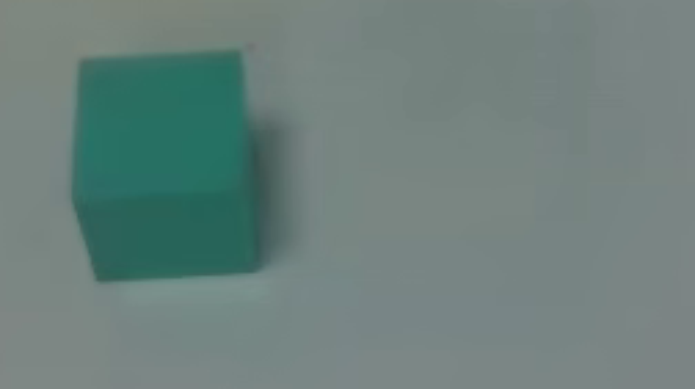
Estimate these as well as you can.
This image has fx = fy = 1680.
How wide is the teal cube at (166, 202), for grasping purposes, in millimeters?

Roughly 40 millimeters.

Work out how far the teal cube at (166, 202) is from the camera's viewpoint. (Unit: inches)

Roughly 14.7 inches.

